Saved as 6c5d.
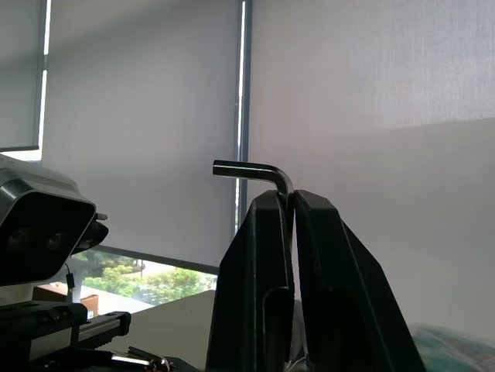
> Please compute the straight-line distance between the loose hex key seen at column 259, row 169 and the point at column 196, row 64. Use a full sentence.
The loose hex key seen at column 259, row 169 and the point at column 196, row 64 sit about 79.8 centimetres from each other.
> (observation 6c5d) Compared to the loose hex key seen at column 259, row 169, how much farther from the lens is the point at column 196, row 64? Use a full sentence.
The point at column 196, row 64 sits deeper in the scene than the loose hex key seen at column 259, row 169, by 71.8 centimetres.
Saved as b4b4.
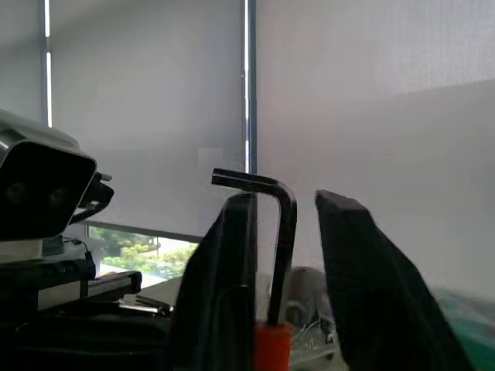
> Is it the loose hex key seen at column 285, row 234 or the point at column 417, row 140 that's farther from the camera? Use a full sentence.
Of the loose hex key seen at column 285, row 234 and the point at column 417, row 140, the one with the larger depth is the point at column 417, row 140.
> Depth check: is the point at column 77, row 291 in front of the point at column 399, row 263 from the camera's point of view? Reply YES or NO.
NO
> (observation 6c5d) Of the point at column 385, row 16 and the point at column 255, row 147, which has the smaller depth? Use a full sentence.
Of the point at column 385, row 16 and the point at column 255, row 147, the camera is closer to the point at column 385, row 16.
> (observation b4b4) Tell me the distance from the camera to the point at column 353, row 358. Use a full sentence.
Relative to the camera, the point at column 353, row 358 sits at a depth of 7.0 centimetres.
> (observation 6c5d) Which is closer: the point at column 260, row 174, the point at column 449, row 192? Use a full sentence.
Of the point at column 260, row 174 and the point at column 449, row 192, the lower depth value goes to the point at column 260, row 174.
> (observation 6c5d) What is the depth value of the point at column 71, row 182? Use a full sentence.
The camera sees the point at column 71, row 182 at a depth of 14.7 centimetres.
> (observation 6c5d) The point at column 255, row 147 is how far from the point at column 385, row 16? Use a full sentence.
The vector from the point at column 385, row 16 to the point at column 255, row 147 has a length of 37.1 centimetres.
